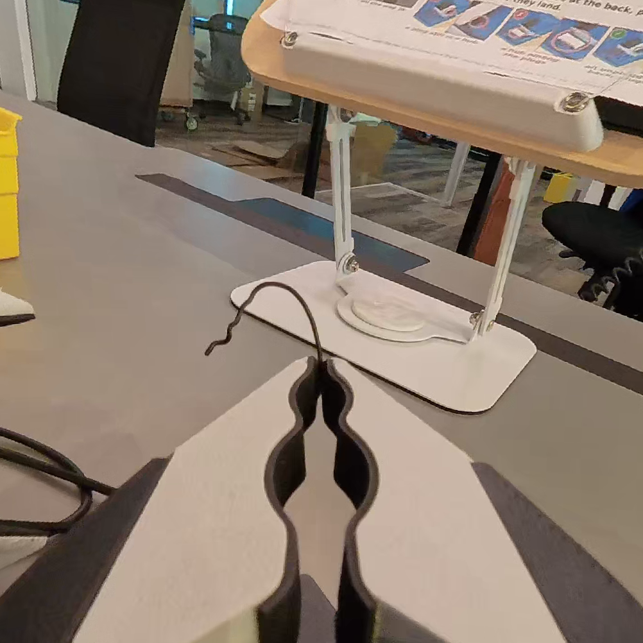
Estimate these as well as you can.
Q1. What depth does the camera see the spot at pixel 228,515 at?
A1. Roughly 7.8 centimeters.

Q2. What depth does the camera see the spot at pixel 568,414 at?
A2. Roughly 35.7 centimeters.

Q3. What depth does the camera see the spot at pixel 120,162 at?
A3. Roughly 77.5 centimeters.

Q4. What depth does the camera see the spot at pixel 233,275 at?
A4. Roughly 47.6 centimeters.

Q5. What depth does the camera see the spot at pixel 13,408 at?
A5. Roughly 26.4 centimeters.

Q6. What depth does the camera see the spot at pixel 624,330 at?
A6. Roughly 52.7 centimeters.

